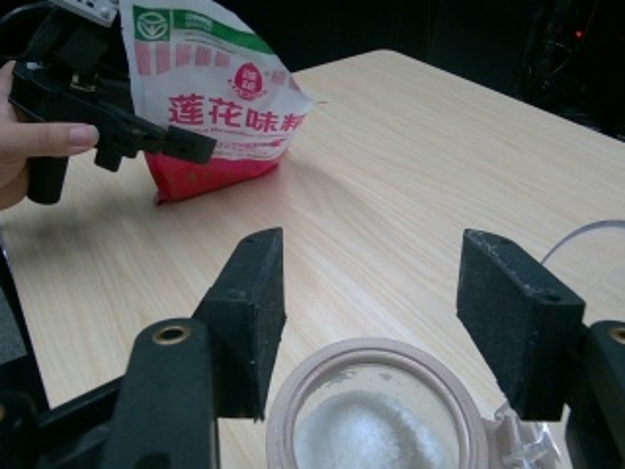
Operator: Which object, the surface at <348, 210> or the bag @ <215, 96>, has more distance to the camera?
Robot: the surface at <348, 210>
Operator: Which object, the surface at <551, 153> or the jar @ <375, 430>, has more distance to the camera?
Robot: the surface at <551, 153>
Operator: Which object, the surface at <374, 264> or the surface at <567, 47>, has more distance to the camera?
Robot: the surface at <567, 47>
Operator: Which object, the surface at <90, 317> or the surface at <315, 184>, has more distance to the camera?
Robot: the surface at <315, 184>
Operator: In this picture, how far from the camera is the surface at <290, 444>?
Robot: 150 mm
Operator: how far between the bag @ <215, 96> and the jar @ <375, 430>
Robot: 251 mm
Operator: How far apart are the surface at <567, 47> and the surface at <315, 184> in real space, point to point?
Robot: 1850 mm
